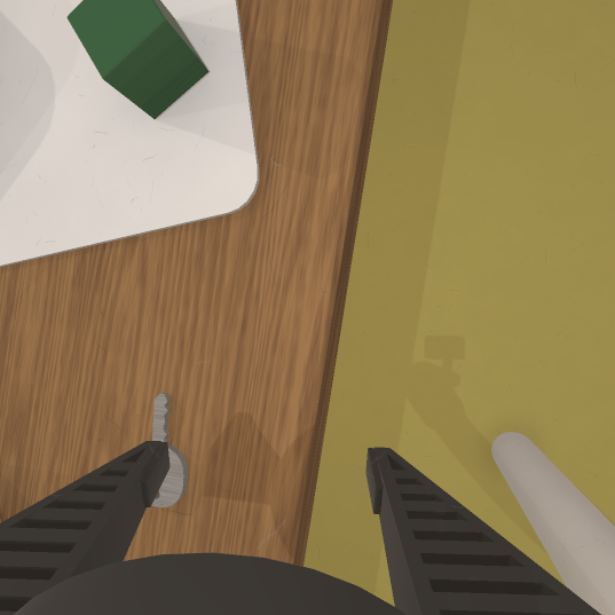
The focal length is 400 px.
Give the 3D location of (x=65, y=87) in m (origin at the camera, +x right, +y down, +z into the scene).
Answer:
(-0.113, -0.103, 0.188)

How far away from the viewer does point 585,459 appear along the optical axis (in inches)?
33.76

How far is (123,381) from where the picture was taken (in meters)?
0.177

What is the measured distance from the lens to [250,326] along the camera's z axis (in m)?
0.162

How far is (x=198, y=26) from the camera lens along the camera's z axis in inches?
6.73

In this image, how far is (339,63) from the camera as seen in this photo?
15.7 cm

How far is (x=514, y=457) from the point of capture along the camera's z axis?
2.482 feet

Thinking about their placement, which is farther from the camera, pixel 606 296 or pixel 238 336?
pixel 606 296

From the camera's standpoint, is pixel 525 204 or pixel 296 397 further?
pixel 525 204

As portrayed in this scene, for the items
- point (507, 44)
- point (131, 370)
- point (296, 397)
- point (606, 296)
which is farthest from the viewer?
point (507, 44)

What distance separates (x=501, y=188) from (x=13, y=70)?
945mm

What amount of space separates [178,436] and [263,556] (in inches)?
2.31

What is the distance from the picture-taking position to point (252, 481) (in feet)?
0.523

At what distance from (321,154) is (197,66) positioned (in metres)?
0.063

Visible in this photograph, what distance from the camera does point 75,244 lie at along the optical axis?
18.4 cm

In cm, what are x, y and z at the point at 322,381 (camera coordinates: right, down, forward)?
(0.6, 2.9, 15.7)

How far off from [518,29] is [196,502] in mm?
1169

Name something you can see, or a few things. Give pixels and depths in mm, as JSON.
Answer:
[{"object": "key", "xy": [178, 460], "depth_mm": 165}, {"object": "cube", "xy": [138, 47], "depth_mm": 142}]
